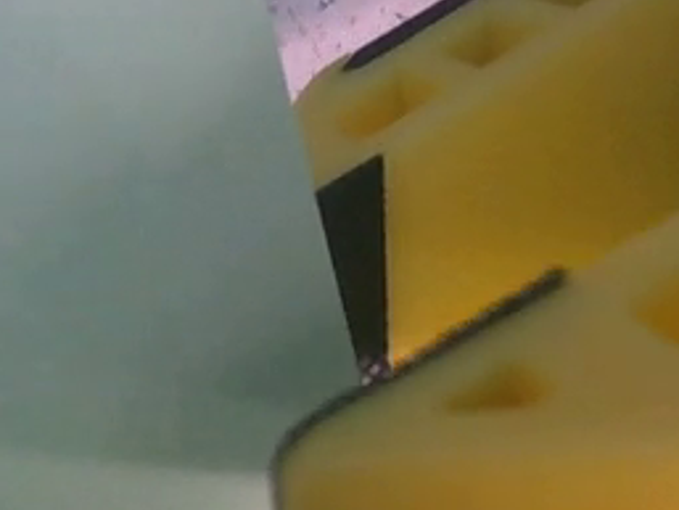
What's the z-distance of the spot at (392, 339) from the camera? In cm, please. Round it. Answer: 9 centimetres.
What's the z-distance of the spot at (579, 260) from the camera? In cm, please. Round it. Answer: 10 centimetres.
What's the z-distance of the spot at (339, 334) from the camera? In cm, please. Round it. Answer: 8 centimetres.
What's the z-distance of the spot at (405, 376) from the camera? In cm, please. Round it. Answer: 6 centimetres.
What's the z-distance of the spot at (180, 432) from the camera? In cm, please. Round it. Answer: 8 centimetres.
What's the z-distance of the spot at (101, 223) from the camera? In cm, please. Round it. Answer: 7 centimetres.
